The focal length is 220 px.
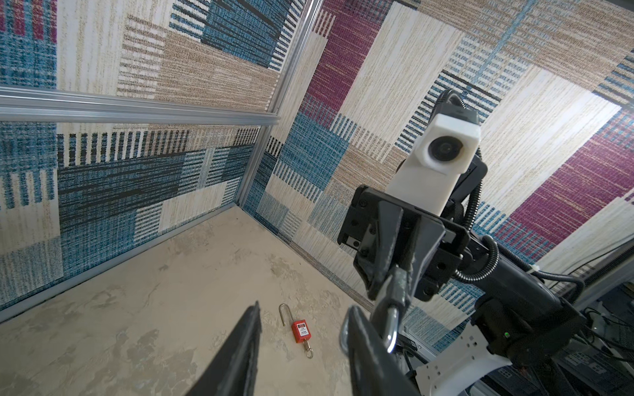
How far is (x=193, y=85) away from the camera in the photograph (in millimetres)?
499

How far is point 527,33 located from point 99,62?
33.93 inches

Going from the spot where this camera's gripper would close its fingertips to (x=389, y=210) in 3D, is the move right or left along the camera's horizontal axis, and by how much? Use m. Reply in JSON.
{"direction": "right", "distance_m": 0.070}

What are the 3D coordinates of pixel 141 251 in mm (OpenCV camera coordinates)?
(-436, 152, 597)

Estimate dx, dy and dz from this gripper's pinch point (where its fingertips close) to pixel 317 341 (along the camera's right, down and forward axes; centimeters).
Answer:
(3.8, 34.4, 52.9)

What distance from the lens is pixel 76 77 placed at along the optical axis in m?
0.326

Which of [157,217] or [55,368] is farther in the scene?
[157,217]

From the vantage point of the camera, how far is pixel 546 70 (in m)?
0.516

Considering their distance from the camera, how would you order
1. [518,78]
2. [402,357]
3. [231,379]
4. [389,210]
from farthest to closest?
[402,357] > [518,78] > [389,210] > [231,379]

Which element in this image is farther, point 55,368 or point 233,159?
point 233,159

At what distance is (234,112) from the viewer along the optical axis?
58.3 centimetres

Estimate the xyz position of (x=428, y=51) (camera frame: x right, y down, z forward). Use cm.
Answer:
(33.1, -35.0, 59.3)

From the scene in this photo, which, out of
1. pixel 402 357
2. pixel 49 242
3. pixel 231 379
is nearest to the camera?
pixel 231 379

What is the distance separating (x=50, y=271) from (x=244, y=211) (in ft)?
1.810

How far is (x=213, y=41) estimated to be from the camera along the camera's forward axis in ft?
1.557

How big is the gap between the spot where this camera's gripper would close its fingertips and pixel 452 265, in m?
0.159

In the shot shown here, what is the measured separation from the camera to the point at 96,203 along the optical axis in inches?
18.14

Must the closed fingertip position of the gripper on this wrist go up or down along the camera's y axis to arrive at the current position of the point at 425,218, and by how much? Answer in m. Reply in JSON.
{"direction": "up", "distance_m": 0.031}

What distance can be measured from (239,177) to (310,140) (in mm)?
324

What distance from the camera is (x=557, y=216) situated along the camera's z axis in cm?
57.9

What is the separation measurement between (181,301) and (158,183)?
0.281 metres

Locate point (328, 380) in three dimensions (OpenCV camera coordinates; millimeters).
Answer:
(60, 442, 556)

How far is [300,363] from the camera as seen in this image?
55.5 cm

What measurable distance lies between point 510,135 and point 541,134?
6.0cm

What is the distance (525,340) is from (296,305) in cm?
51.2

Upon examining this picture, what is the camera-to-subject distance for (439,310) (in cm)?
75.9

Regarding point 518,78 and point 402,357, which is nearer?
point 518,78
